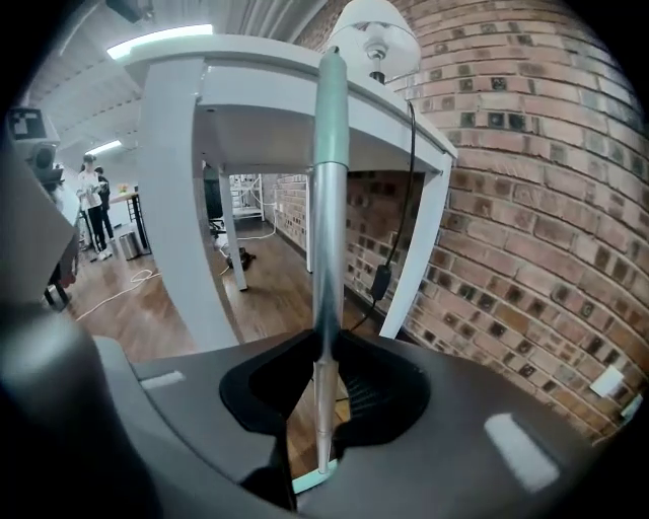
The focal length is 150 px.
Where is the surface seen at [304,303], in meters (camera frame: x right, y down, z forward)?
(-0.126, 0.274, 0.861)

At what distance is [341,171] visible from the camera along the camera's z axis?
8.1 cm

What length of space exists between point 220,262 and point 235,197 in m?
2.283

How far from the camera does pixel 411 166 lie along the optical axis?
0.594 ft

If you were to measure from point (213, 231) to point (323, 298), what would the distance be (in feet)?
6.945

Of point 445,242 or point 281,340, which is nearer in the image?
point 281,340

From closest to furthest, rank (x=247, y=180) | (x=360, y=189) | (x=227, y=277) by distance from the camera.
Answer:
(x=360, y=189), (x=227, y=277), (x=247, y=180)

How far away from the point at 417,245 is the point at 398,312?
0.248 metres

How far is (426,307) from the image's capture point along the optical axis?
48.9 centimetres

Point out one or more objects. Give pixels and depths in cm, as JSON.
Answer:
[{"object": "broom", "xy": [330, 202], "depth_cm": 8.3}]

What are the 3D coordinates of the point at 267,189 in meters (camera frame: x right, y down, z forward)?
(-0.922, -1.052, 2.184)

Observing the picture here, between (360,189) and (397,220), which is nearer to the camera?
(397,220)

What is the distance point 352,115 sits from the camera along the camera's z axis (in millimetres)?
141

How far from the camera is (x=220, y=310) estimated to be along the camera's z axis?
0.494 feet

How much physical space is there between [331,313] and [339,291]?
0.052 ft

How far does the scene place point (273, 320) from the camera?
72.6 centimetres

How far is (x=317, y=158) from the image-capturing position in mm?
82

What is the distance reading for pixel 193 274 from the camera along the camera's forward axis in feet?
0.406
